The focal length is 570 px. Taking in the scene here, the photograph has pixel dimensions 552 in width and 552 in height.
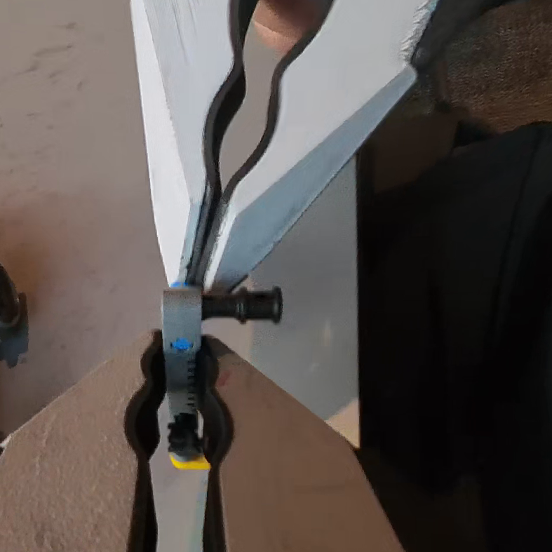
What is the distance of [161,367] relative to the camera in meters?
0.123

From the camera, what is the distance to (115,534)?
70mm

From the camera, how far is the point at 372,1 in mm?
127

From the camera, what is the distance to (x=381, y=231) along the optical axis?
0.334m

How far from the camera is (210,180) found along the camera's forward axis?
0.415 ft

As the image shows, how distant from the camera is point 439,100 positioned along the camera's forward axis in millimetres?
1169

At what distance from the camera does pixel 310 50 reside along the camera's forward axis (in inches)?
4.98
